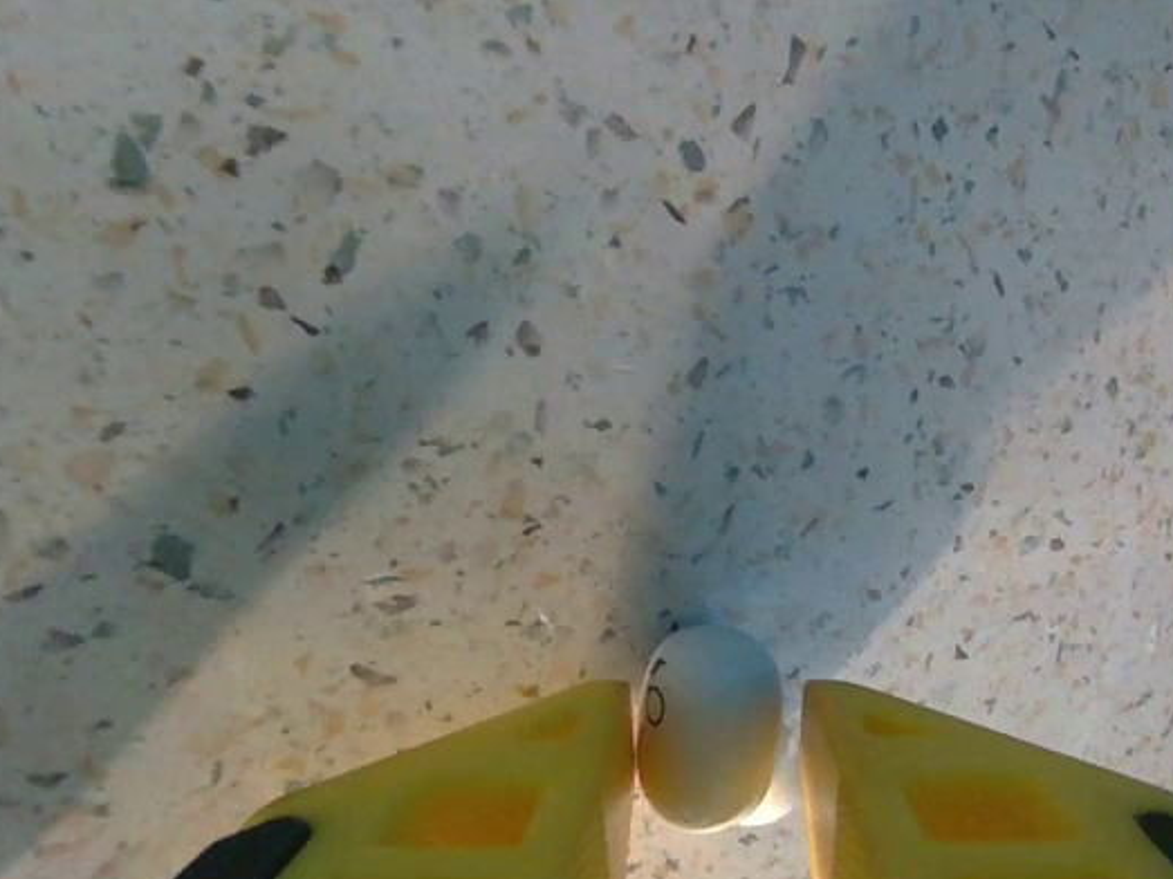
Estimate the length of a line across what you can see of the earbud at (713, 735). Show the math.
Actual size ≈ 2.1 cm
Endpoints: (707, 623), (719, 829)
Size in the image = sqrt((719 - 707)^2 + (829 - 623)^2) = 206 px
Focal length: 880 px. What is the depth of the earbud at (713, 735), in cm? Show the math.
Distance from the camera = focal length * actual size / size in the image = 880 * 2.1 / 206 = 9.0 cm
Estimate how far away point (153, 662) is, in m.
0.073
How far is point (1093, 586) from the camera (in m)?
0.137
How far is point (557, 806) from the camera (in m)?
0.065
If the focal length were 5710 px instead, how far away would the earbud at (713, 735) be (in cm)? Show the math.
Distance from the camera = focal length * actual size / size in the image = 5710 * 2.1 / 206 = 58.2 cm
